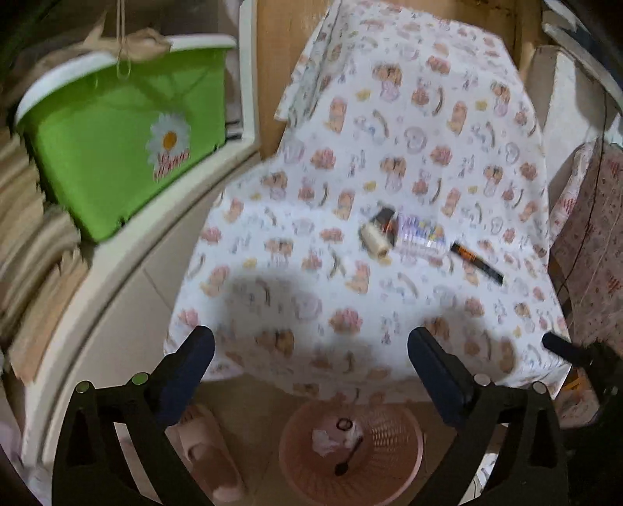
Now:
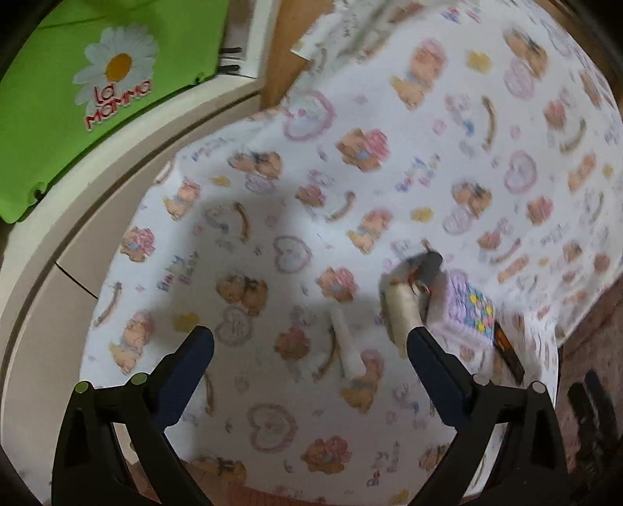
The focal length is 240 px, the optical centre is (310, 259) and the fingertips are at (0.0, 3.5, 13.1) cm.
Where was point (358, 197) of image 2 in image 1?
[330, 186]
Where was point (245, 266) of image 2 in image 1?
[278, 235]
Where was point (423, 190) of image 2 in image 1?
[364, 171]
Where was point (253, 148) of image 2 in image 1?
[271, 171]
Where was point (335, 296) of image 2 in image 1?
[332, 240]
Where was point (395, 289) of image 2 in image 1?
[365, 227]
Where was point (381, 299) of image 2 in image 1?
[360, 239]
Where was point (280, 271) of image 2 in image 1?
[298, 235]
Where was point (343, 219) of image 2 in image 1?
[327, 202]
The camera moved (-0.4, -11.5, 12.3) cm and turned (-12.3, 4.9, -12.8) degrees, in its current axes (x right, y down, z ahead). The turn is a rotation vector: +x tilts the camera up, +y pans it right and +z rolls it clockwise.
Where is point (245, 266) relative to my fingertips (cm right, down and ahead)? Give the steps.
Same point in image 1: (278, 235)
Lens distortion: small
Without the rotation = (278, 235) rotated by (12.3, -4.9, 12.8) degrees = (267, 171)
Disparity in y = 171 - 266 = -95 px
Pixels from centre = 171 - 259 = -88 px
Depth = (focal length * move down - pixels from centre * move ahead) / disparity = (240 * (-11.5) - (-88) * 12.3) / (-95) = (-2760 - (-1082.4)) / (-95) = -1677.6 / (-95) = 17.7 cm
Right of the camera = (x - centre x) * depth / focal length = (245 - 310) * 17.7 / 240 = -4.8 cm
Down from the camera = (y - centre y) * depth / focal length = (266 - 259) * 17.7 / 240 = 0.5 cm
From the fingertips = (right, down, depth) - fingertips = (-4.8, 0.5, 17.7) - (0.0, 3.5, 13.1) = (-4.8, -3.0, 4.6) cm
Between the fingers? no
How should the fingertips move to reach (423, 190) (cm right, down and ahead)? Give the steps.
Same point in image 1: (364, 171)
Lens distortion: noticeable, but triangulation still works here
Without the rotation = (364, 171) rotated by (12.3, -4.9, 12.8) degrees = (373, 123)
Disparity in y = 123 - 190 = -67 px
Pixels from centre = 123 - 259 = -136 px
Depth = (focal length * move down - pixels from centre * move ahead) / disparity = (240 * (-11.5) - (-136) * 12.3) / (-67) = (-2760 - (-1672.8)) / (-67) = -1087.2 / (-67) = 16.2 cm
Right of the camera ≈ 8.6 cm
Down from the camera ≈ -5.3 cm
From the fingertips = (right, down, depth) - fingertips = (8.6, -5.3, 16.2) - (0.0, 3.5, 13.1) = (8.6, -8.8, 3.1) cm
Between the fingers? no
